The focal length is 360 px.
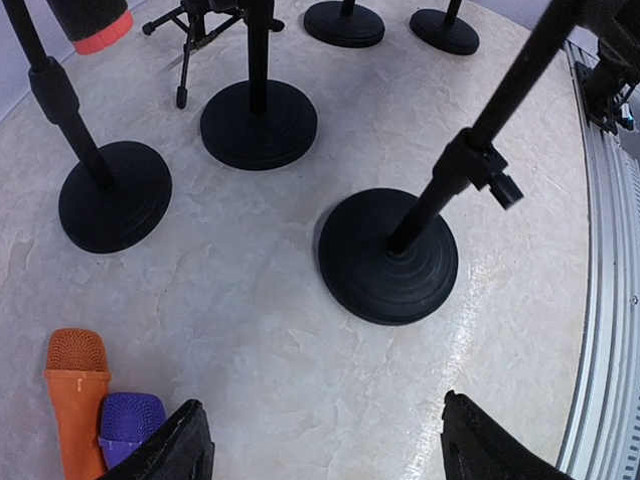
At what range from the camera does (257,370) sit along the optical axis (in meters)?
0.234

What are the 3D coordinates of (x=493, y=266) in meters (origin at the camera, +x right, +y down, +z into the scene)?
(0.155, 0.023, 0.293)

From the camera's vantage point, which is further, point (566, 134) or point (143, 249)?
point (566, 134)

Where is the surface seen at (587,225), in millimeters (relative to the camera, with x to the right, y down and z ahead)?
(309, -17, 331)

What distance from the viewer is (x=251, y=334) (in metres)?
0.245

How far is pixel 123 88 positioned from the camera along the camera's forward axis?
1.117 ft

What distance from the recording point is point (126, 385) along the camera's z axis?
21.6 centimetres

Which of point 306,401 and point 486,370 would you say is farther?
point 486,370

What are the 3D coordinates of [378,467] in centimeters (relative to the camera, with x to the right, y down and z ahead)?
(4.1, 15.9, 21.2)

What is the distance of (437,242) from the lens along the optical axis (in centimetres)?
27.9

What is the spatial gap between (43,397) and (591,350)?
48.3cm

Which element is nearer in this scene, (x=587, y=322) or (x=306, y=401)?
(x=306, y=401)

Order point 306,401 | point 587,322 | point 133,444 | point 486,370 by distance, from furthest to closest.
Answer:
point 587,322
point 486,370
point 306,401
point 133,444

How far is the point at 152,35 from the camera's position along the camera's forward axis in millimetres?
391

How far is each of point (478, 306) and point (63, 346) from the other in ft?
1.024

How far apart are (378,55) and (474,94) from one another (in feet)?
0.433

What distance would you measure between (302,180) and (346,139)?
67 millimetres

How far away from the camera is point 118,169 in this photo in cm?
27.1

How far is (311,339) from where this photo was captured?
249 millimetres

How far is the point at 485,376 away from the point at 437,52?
1.368 feet

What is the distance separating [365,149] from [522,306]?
207mm

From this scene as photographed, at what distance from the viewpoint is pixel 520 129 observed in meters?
0.384

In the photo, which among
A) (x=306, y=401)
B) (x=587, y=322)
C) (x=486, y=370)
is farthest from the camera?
(x=587, y=322)
